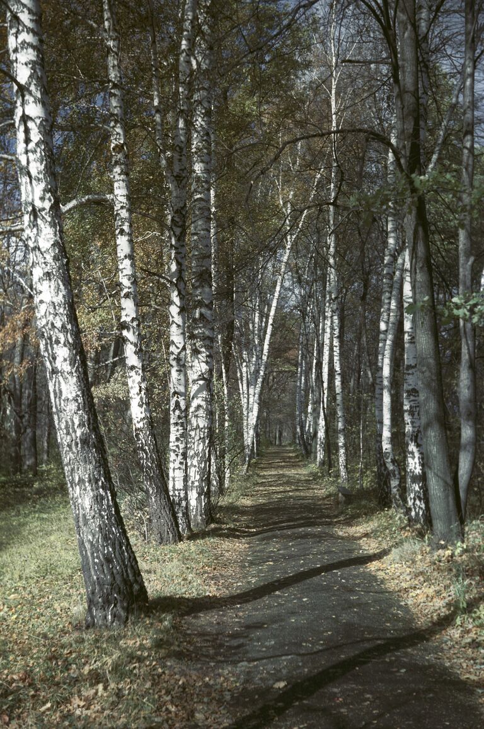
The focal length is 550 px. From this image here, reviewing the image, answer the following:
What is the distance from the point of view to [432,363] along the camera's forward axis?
299 inches

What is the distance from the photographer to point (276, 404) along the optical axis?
58344 mm

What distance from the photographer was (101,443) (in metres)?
5.51

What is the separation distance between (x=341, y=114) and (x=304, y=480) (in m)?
12.4

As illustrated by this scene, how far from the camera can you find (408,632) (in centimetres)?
550

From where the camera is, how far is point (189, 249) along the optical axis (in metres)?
15.8

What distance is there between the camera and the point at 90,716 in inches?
154

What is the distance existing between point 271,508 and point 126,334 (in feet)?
23.3

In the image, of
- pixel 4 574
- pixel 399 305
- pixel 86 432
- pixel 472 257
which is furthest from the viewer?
pixel 399 305

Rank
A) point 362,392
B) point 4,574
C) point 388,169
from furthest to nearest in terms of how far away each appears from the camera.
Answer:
1. point 362,392
2. point 388,169
3. point 4,574

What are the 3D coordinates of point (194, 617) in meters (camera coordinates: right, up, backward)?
(-0.52, -2.79, -6.09)

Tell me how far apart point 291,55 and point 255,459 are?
2093cm

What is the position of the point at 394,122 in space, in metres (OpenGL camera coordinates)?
(3.11, 4.92, -11.22)

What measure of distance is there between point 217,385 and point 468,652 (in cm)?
1148

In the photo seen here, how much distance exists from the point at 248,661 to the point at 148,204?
9.06 meters

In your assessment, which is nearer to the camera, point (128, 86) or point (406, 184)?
point (406, 184)

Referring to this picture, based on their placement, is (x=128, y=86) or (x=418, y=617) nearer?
(x=418, y=617)

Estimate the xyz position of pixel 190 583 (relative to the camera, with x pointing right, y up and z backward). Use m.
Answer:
(-0.67, -2.83, -7.12)

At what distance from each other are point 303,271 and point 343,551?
51.1ft

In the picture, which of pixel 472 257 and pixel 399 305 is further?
pixel 399 305

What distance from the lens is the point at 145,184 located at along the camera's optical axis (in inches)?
480

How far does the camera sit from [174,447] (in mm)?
9633

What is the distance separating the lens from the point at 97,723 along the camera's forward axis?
384 cm
